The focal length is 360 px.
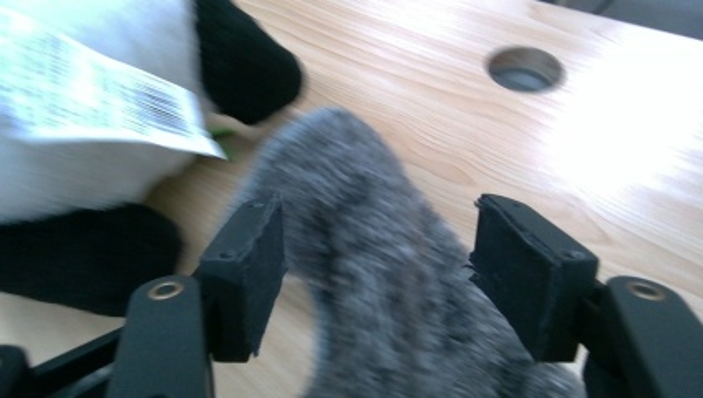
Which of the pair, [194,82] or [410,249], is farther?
[194,82]

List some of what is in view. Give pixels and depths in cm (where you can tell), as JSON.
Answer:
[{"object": "sock", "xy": [373, 274], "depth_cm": 13.4}, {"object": "tag", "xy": [90, 100]}]

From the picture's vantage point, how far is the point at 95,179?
0.15 m

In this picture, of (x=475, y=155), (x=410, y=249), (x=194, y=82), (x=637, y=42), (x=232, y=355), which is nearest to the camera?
(x=232, y=355)

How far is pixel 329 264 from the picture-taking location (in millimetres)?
145

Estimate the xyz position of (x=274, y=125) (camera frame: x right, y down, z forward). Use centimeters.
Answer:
(-4.9, -4.7, 23.1)

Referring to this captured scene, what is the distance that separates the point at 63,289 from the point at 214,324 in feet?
0.41

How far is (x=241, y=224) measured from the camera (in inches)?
3.24

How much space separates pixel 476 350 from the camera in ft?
0.42

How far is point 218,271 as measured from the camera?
0.221 feet

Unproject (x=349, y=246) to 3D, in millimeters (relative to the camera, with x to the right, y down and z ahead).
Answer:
(-1, 19, 144)

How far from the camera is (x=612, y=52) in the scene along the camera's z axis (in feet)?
0.80

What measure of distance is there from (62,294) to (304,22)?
25.0cm

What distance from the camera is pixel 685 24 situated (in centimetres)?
112.6

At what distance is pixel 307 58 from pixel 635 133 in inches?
8.48

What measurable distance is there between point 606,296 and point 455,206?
0.12m

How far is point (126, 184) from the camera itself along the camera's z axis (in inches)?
6.45

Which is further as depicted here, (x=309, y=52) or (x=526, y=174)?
(x=309, y=52)
